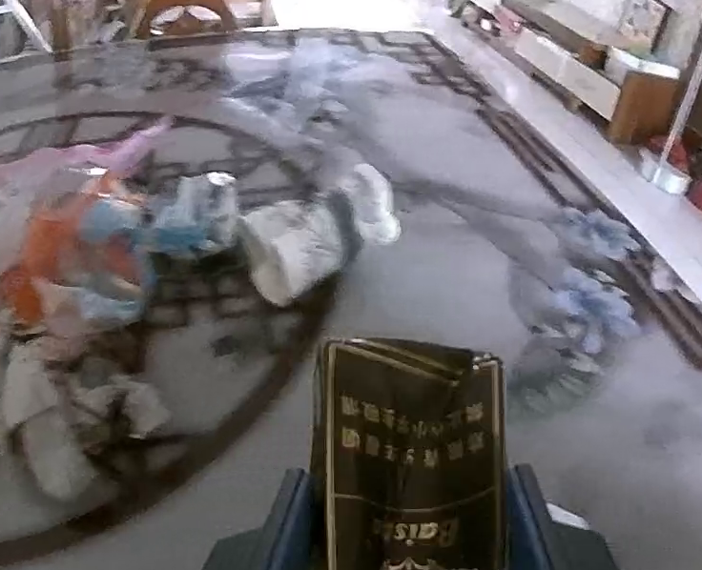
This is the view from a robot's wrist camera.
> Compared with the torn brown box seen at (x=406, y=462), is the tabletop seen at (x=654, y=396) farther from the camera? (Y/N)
Y
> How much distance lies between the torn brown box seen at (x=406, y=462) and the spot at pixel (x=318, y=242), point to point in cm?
approximately 18.7cm
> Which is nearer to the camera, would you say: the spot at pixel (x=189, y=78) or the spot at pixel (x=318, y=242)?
the spot at pixel (x=318, y=242)
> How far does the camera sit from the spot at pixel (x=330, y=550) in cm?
approximately 10.4cm
